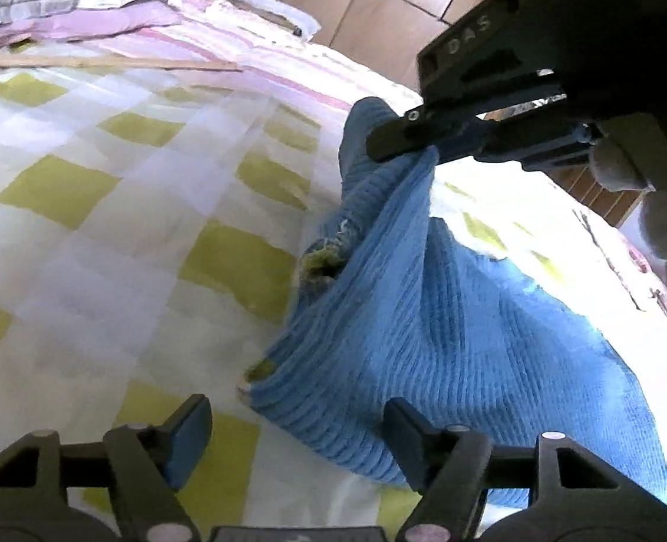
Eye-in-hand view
### What distance separates the bed at (58, 224) from the camera in cm?
18.5

